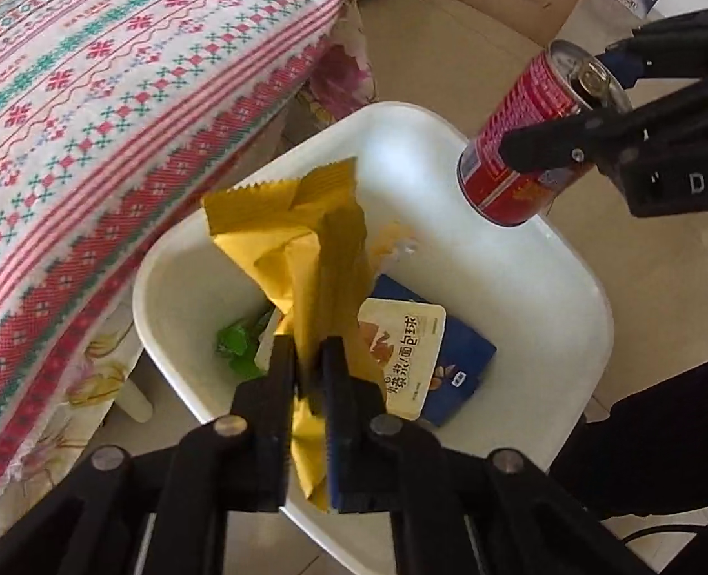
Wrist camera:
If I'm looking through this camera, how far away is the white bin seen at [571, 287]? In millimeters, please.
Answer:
243 millimeters
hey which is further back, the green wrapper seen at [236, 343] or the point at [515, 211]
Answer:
the green wrapper seen at [236, 343]
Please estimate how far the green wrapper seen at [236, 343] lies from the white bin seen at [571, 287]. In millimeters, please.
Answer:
265 millimeters
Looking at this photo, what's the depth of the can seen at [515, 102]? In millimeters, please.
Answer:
139 millimeters
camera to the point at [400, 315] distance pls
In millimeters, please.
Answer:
330 millimeters
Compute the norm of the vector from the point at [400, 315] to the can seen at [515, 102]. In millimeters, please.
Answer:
216 millimeters
